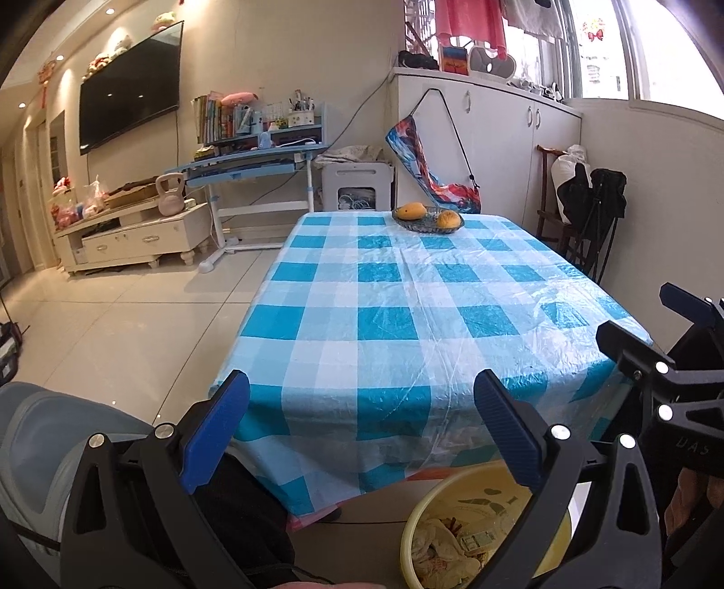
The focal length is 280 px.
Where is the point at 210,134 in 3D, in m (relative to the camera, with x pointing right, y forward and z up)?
(-0.837, 1.201, 0.888)

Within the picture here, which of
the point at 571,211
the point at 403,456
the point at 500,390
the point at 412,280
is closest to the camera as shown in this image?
the point at 500,390

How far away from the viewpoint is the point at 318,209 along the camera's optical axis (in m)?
1.479

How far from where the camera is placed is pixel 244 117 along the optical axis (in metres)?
1.239

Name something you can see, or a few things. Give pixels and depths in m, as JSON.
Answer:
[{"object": "yellow bin", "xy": [456, 502], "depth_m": 0.336}]

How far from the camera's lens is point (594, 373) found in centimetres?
19.4

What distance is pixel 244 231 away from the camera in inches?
66.58

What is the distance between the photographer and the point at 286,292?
31.8 cm

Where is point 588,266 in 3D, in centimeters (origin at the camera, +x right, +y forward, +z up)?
(119.8, 109.4, 14.6)

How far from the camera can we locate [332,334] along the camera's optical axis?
0.253 metres

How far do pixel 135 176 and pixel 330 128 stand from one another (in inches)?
58.52

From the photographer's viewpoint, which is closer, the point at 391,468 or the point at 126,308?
the point at 391,468

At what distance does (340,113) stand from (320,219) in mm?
1175

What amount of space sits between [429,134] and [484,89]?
428mm

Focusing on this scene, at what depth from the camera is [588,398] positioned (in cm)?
21.2

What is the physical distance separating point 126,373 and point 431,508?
3.402 ft

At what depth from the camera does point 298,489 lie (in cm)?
21.8

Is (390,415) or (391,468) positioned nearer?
(390,415)
